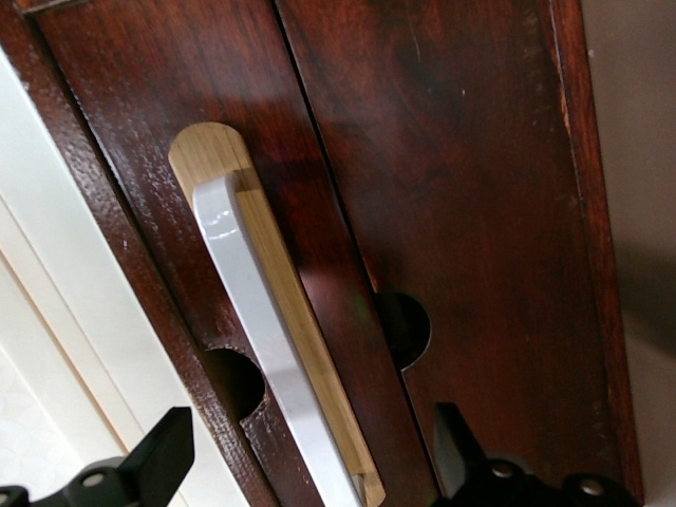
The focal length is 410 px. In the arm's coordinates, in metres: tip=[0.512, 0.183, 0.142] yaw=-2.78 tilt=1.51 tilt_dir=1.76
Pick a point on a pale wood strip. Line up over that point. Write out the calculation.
Pale wood strip: at (306, 329)
Going straight down, the gripper lands at: (662, 266)
Error right in the picture ≈ -0.022 m
Error up in the picture ≈ -0.018 m
Picture right, in the arm's axes = (cos(yaw), sin(yaw)) = (cos(-2.78), sin(-2.78)) = (-0.935, -0.354)
Picture up, in the arm's axes = (-sin(yaw), cos(yaw)) = (0.354, -0.935)
Move = error right · picture right + error up · picture up = -0.022 · (-0.935, -0.354) + (-0.018) · (0.354, -0.935) = (0.014, 0.025) m
New position = tip + move = (0.512, 0.183) + (0.014, 0.025) = (0.526, 0.208) m
Length of the move = √(0.014² + 0.025²) = 0.029 m
Lined up before moving (within 0.02 m)? 0.029 ≥ 0.02, so no
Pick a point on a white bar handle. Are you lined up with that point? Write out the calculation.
White bar handle: at (269, 338)
Going straight down, the gripper lands at: (662, 266)
Error right in the picture ≈ -0.027 m
Error up in the picture ≈ 0.016 m (as if seen from straight overhead; perspective puts the point's pixel below the landing spot)
Picture right, in the arm's axes = (cos(yaw), sin(yaw)) = (cos(-2.78), sin(-2.78)) = (-0.935, -0.354)
Picture up, in the arm's axes = (-sin(yaw), cos(yaw)) = (0.354, -0.935)
Move = error right · picture right + error up · picture up = -0.027 · (-0.935, -0.354) + 0.016 · (0.354, -0.935) = (0.031, -0.005) m
New position = tip + move = (0.512, 0.183) + (0.031, -0.005) = (0.543, 0.178) m
Length of the move = √(0.031² + (-0.005)²) = 0.031 m
Lined up (within 0.02 m)? 0.031 ≥ 0.02, so no
